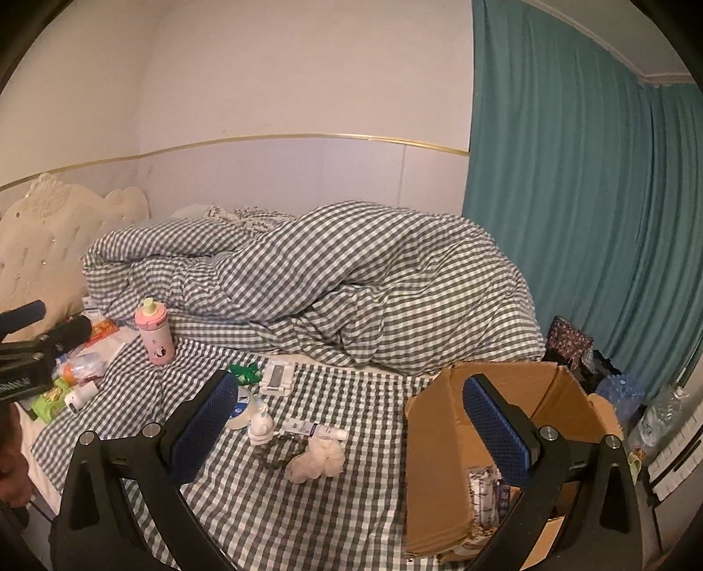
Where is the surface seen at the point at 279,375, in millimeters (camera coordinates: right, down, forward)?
(-149, 167, 531)

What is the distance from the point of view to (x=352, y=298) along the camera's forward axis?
53.2 centimetres

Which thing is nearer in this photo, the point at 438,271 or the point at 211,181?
the point at 438,271

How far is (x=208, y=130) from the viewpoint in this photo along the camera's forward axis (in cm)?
119.3

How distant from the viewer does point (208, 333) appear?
59.6 cm

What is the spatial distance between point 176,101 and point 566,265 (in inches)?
107.02

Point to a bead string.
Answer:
[274,453]

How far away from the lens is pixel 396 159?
1.197 meters

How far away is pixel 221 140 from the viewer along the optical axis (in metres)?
1.216

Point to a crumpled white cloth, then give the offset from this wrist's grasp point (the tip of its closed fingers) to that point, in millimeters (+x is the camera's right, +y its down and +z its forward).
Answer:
[316, 458], offset (-53, 206, 216)

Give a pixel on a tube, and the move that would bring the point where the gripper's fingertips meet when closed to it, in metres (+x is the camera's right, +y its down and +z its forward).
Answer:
(313, 428), offset (-0.067, 0.196, 0.299)

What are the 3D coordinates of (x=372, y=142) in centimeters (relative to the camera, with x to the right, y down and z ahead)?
(10.1, -74.0, 117.4)

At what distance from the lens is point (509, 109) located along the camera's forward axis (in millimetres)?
1012

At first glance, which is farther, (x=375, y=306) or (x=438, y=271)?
(x=438, y=271)

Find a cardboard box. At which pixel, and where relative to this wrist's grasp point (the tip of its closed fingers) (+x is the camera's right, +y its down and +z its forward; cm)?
(443, 460), offset (10.7, 15.9, 13.3)

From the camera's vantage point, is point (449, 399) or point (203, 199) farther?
point (203, 199)

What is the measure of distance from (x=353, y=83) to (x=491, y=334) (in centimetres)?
127.6

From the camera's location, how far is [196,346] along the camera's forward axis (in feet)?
1.960

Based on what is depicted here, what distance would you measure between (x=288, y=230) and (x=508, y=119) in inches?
53.16

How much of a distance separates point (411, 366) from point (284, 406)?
265mm

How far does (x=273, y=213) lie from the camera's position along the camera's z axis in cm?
109.4
